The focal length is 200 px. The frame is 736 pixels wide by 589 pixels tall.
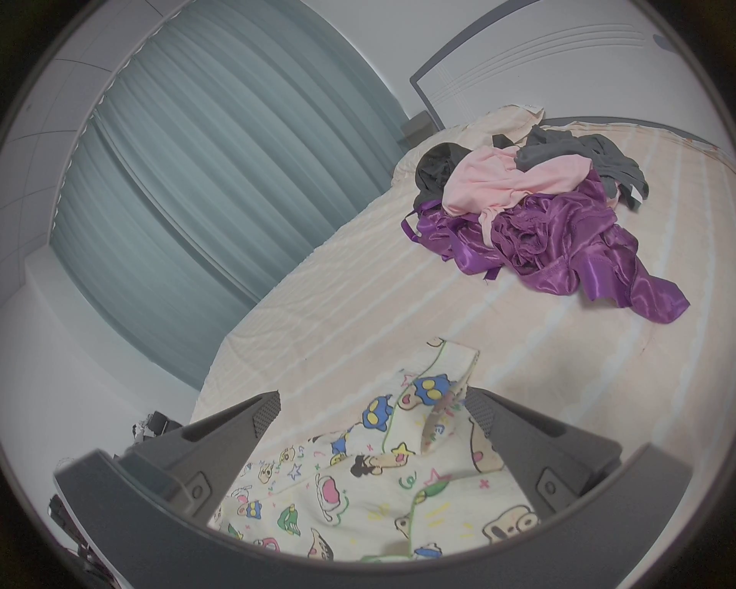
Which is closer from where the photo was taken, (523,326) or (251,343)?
(523,326)

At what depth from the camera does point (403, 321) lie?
293 mm

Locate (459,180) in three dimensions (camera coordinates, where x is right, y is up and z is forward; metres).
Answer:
(0.166, 0.204, 0.306)

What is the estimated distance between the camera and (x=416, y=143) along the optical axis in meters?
1.12

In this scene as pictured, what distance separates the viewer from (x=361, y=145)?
3.796 ft

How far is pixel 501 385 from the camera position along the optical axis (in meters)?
0.15

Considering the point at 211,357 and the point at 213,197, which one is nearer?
the point at 213,197

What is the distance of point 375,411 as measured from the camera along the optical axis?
0.607ft

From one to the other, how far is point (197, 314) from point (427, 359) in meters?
1.87

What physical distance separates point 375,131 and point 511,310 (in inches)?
59.30

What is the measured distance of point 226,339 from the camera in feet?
3.65

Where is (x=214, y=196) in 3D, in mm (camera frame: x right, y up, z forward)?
(-1016, 655, 1030)

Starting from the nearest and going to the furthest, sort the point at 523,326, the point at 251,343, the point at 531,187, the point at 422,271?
the point at 523,326 < the point at 531,187 < the point at 422,271 < the point at 251,343

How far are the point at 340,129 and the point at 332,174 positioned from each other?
317mm

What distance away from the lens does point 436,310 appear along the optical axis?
26.6 centimetres

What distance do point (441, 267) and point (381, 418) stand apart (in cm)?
24.8

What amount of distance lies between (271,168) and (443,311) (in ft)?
4.44

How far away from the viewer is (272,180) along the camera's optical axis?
1.09 m

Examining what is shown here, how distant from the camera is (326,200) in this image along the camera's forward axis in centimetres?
123.9

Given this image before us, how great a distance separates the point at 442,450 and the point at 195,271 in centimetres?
175.2

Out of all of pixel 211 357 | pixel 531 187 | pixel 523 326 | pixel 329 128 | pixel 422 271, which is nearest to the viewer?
pixel 523 326

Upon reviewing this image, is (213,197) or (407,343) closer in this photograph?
(407,343)

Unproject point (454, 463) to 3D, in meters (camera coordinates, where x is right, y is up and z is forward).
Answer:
(0.073, -0.139, 0.125)
